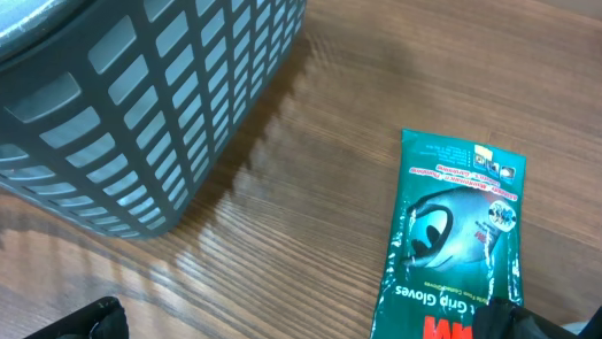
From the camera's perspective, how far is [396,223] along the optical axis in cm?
37.0

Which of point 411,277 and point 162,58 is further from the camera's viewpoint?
point 411,277

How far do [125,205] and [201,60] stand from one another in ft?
0.364

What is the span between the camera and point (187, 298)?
339 mm

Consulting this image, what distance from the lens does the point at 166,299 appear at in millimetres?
337

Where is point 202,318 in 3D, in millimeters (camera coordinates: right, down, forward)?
(-88, 134, 330)

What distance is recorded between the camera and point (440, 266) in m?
0.347

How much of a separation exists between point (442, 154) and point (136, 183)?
0.305 meters

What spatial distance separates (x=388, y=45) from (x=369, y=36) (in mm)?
30

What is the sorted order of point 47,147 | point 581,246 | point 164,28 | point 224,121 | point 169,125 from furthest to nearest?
point 581,246 > point 224,121 > point 169,125 > point 164,28 > point 47,147

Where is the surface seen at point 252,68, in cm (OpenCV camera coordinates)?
(-4.4, -9.1, 34.2)

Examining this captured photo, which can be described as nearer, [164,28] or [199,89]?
[164,28]

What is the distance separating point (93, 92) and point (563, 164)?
1.573 ft

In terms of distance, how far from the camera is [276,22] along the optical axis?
0.344 metres

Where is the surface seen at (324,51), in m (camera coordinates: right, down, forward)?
(0.031, -0.155, 0.495)

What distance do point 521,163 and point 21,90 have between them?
43.8 centimetres

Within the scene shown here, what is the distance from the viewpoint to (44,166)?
0.178 m

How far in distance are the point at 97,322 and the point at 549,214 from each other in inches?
17.61

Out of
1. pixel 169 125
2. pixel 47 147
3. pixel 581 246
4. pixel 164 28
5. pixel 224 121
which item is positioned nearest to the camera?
pixel 47 147

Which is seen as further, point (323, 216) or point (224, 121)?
point (323, 216)

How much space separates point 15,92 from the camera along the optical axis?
140 mm

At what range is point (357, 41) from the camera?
507mm

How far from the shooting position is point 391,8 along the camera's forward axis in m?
0.543
